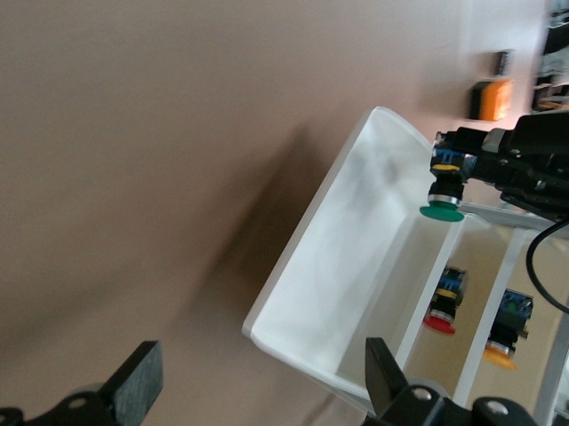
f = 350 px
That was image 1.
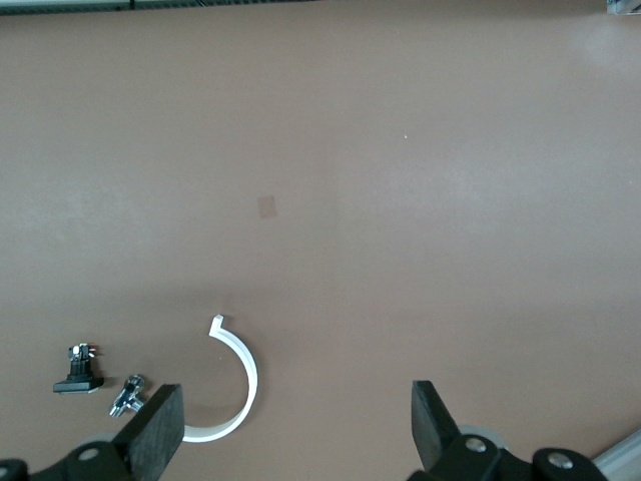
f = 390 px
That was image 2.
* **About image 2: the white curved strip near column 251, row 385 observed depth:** 0.54 m
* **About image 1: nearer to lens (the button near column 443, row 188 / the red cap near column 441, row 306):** the button
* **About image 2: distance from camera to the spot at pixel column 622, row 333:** 0.55 m
